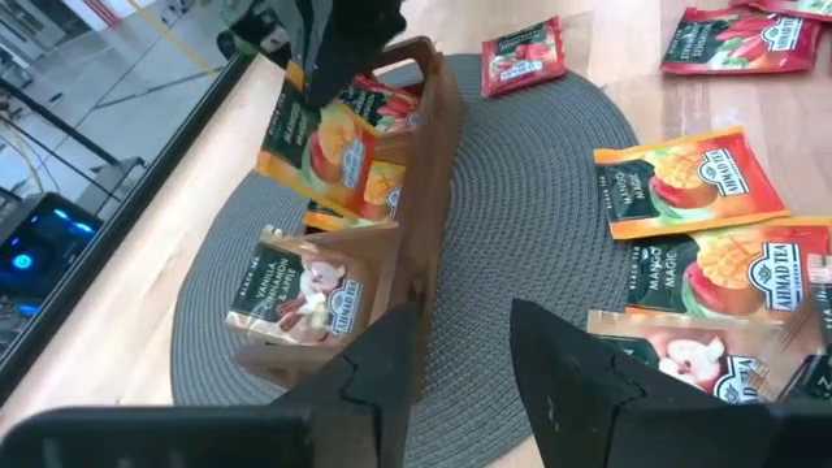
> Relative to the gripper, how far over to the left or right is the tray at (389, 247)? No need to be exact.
1 inch left.
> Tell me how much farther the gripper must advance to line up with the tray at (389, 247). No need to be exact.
5 inches.
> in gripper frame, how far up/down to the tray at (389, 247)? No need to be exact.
Move the gripper 1 inch down.
